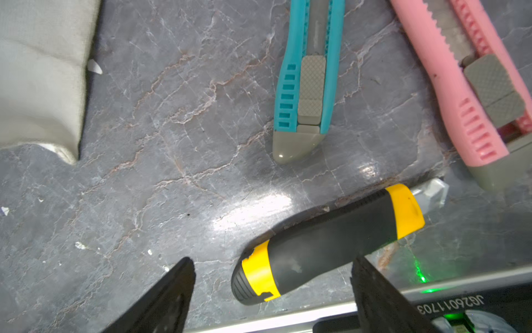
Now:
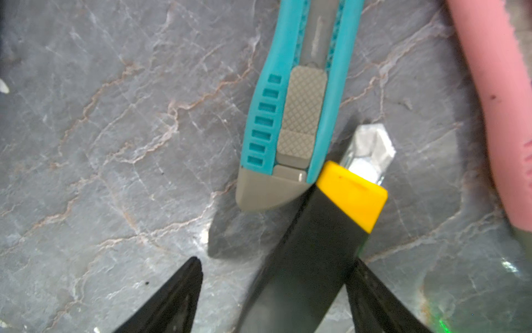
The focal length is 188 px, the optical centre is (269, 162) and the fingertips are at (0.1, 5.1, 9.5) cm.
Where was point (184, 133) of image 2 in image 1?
[220, 102]
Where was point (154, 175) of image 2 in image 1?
[198, 132]
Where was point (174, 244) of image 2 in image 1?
[209, 184]
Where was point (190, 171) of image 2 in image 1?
[223, 130]
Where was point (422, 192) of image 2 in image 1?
[389, 145]
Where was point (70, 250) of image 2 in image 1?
[135, 189]
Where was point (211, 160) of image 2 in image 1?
[238, 122]
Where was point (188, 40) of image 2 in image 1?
[225, 36]
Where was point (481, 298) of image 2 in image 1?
[435, 229]
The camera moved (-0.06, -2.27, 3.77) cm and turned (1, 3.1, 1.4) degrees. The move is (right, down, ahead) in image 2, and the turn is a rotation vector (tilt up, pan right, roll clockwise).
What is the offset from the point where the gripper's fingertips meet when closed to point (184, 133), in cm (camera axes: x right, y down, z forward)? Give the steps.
Same point in image 1: (220, 102)
Lens distortion: small, but non-square pixels can throw off triangulation
Depth by eye ≈ 9.1 cm
Right of the camera = (x - centre x) · depth / focal length = (184 - 269) · 9.1 / 188 = -4.1 cm
Down from the camera = (y - centre y) · depth / focal length = (133 - 162) · 9.1 / 188 = -1.4 cm
Offset = (right, down, depth) - fingertips = (-4.1, -1.4, 9.1) - (0.1, 5.1, 9.5) = (-4.2, -6.5, -0.4) cm
Between the fingers? no
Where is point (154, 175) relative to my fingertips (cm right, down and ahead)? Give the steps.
Same point in image 1: (198, 132)
Lens distortion: small, but non-square pixels can throw off triangulation
Depth by eye ≈ 9.7 cm
Right of the camera = (x - centre x) · depth / focal length = (154 - 269) · 9.7 / 188 = -5.9 cm
Down from the camera = (y - centre y) · depth / focal length = (175 - 162) · 9.7 / 188 = 0.7 cm
Offset = (right, down, depth) - fingertips = (-5.9, 0.7, 9.7) - (0.1, 5.1, 9.5) = (-6.0, -4.4, 0.2) cm
Between the fingers? no
